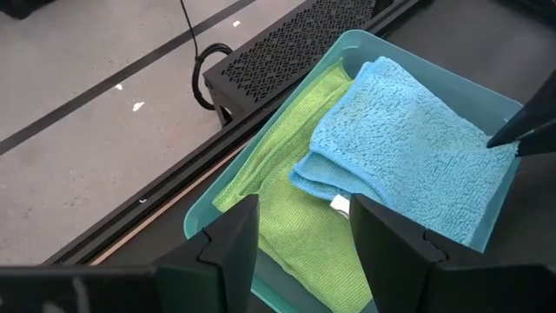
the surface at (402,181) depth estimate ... 217 millimeters
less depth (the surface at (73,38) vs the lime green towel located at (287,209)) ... The lime green towel located at (287,209)
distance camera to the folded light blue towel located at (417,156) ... 225 millimeters
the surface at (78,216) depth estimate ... 1104 millimeters
